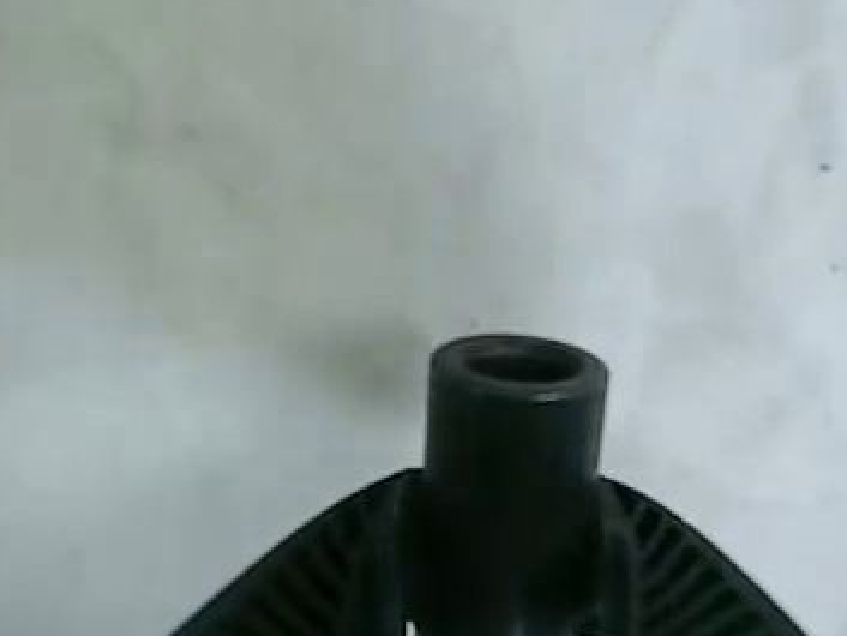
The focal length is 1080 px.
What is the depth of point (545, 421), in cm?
11.2
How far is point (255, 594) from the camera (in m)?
0.11
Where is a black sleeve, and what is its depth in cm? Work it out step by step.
Pixel: (514, 493)
Opposite edges: (418, 516), (603, 516)
Apparent span = 603 − 418 = 185 px
Physical span ≈ 2.1 cm
Depth = focal length × physical span ÷ apparent span = 1080 × 2.1 ÷ 185 = 12.3 cm
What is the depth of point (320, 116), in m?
0.13
